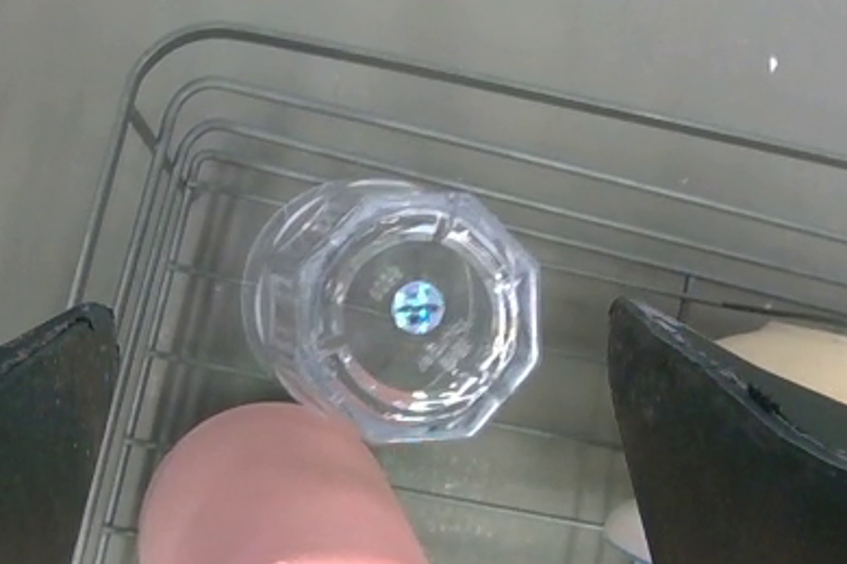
How far are you from the dish rack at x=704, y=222? Measure from the fingertips.
A: 26 centimetres
B: 18 centimetres
A
